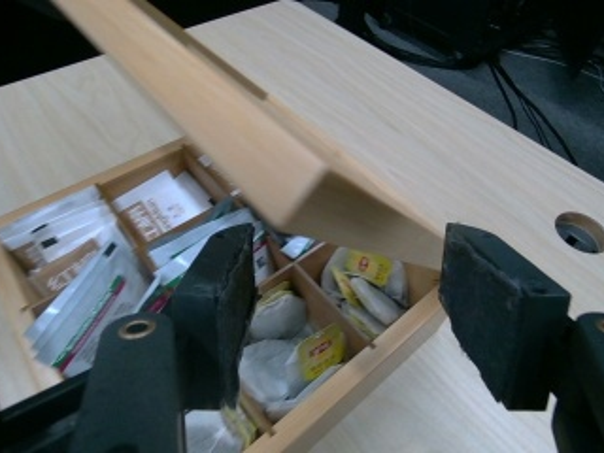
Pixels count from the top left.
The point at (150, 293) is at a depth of 24 cm.
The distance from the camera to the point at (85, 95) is 48 cm.
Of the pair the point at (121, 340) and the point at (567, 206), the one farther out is the point at (567, 206).
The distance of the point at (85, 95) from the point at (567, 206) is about 54 cm.
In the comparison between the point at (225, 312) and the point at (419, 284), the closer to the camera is the point at (225, 312).
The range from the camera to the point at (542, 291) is 7 cm.
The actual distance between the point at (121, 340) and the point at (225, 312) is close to 2 cm.
